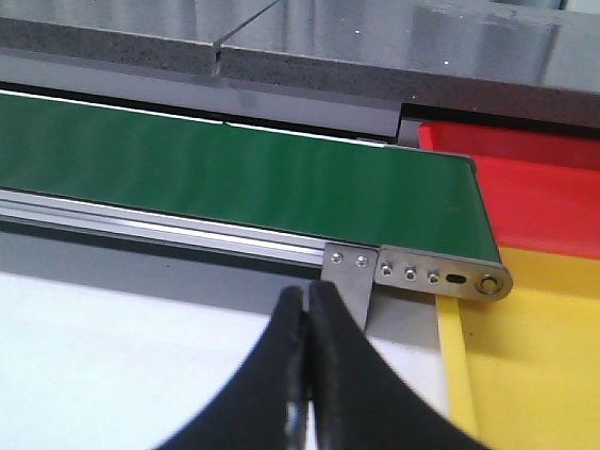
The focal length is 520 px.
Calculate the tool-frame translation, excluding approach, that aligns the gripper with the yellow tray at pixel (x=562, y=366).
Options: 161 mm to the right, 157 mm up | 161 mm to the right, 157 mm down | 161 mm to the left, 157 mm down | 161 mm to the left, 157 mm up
161 mm to the right, 157 mm down
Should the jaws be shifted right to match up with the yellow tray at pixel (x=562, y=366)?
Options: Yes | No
Yes
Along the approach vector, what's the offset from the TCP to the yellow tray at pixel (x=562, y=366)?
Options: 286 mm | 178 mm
178 mm
